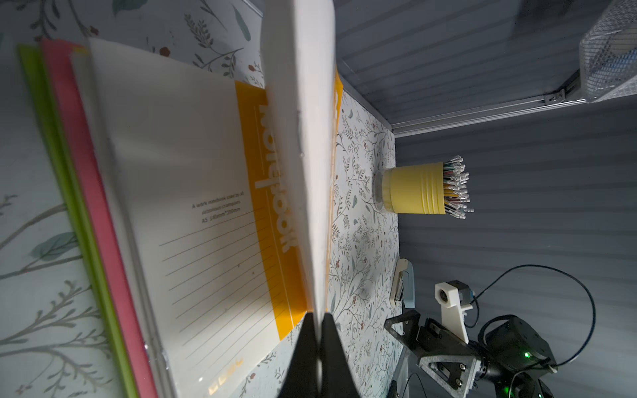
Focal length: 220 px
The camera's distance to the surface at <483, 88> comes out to five hundred fifty-eight millimetres.
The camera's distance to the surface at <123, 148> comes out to one hundred thirteen millimetres.
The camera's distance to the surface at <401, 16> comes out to three hundred twenty-five millimetres.
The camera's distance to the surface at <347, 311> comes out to four hundred seventeen millimetres.
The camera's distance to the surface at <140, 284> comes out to one hundred nineteen millimetres.
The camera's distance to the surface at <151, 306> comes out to one hundred eighteen millimetres.
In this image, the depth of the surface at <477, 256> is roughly seven hundred twenty-two millimetres.
